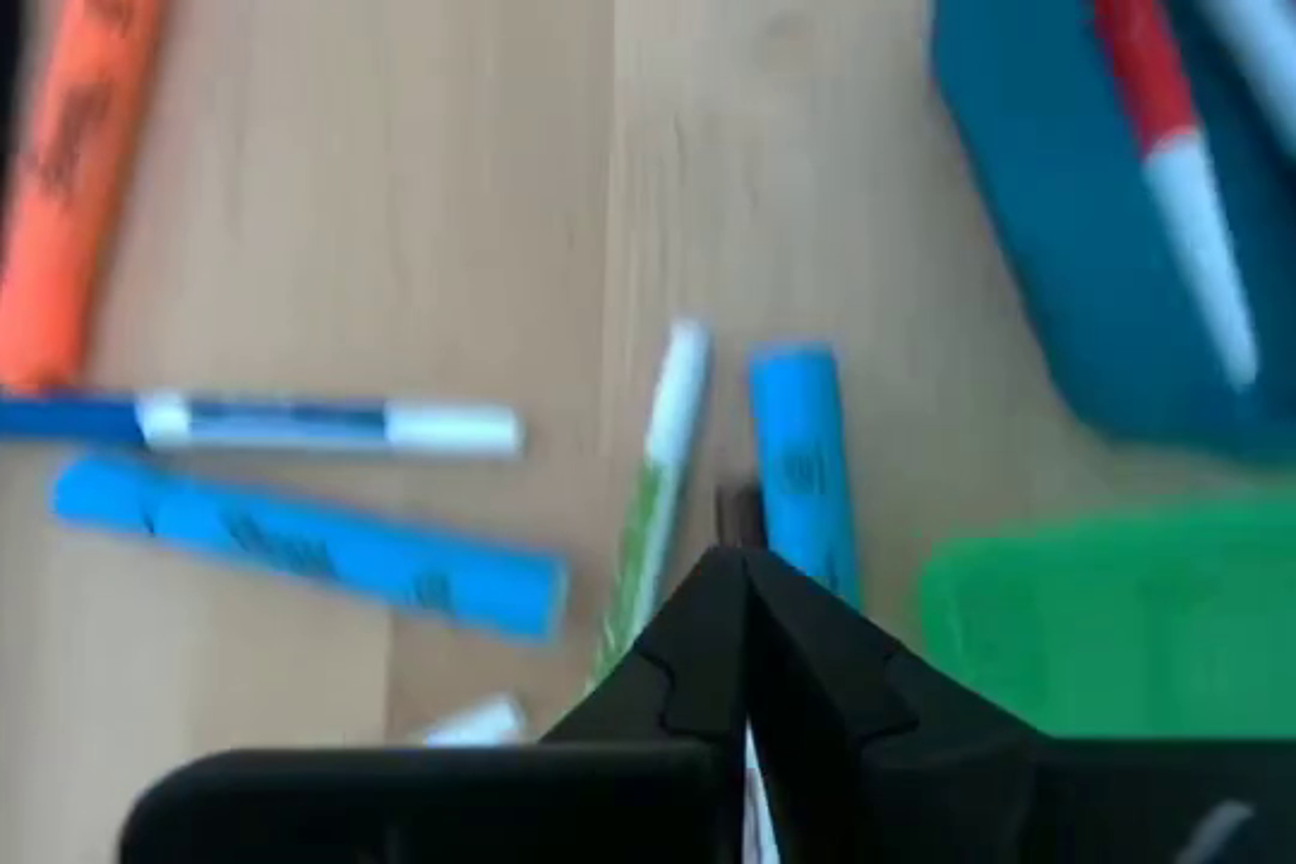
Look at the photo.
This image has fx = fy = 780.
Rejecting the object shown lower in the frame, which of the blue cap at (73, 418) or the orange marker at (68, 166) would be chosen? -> the orange marker
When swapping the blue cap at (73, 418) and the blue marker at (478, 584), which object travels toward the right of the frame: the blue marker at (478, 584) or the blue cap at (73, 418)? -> the blue cap
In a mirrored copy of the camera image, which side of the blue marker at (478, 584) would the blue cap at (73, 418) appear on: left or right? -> right
